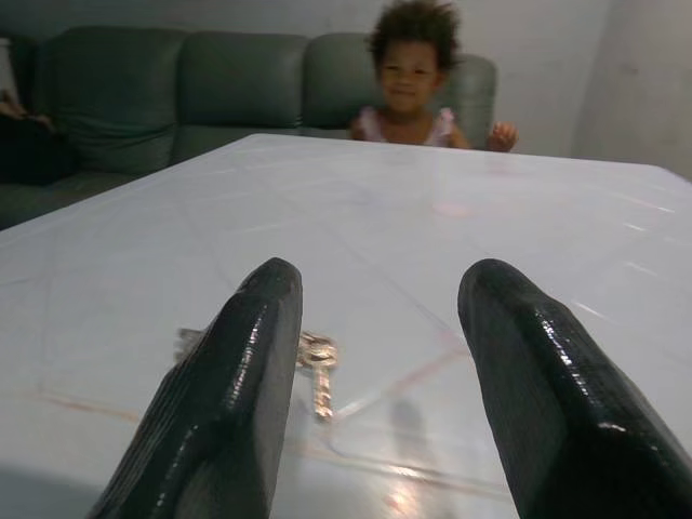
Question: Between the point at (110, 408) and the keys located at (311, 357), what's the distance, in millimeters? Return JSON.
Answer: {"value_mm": 97}

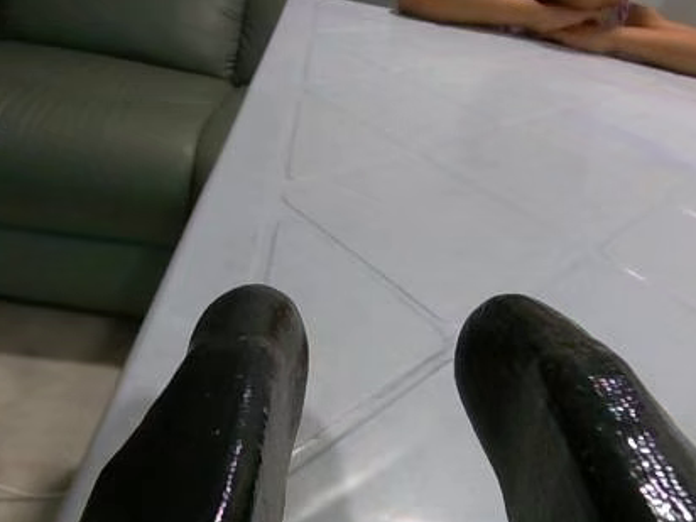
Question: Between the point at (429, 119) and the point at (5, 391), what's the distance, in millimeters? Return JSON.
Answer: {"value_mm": 910}

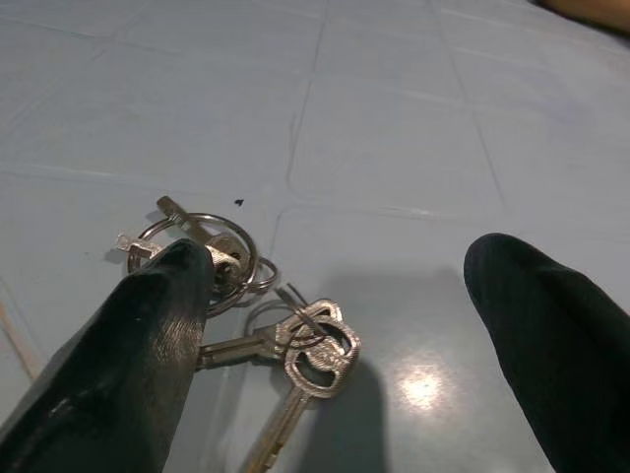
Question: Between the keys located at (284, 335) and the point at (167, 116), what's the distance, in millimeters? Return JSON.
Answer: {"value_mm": 121}

